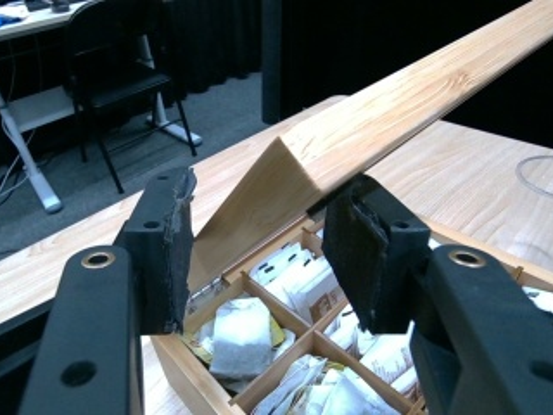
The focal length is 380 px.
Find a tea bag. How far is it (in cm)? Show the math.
Pixel: (242, 332)
Opposite edges: (213, 338), (270, 338)
Size in pixels = 270 - 213 = 57 px
Physical size: about 3.8 cm
Depth = focal length * physical size / size in pixels = 380 * 3.8 / 57 = 25.3 cm
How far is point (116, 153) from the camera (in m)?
2.077
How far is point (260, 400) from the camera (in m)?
0.214
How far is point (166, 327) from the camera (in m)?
0.086
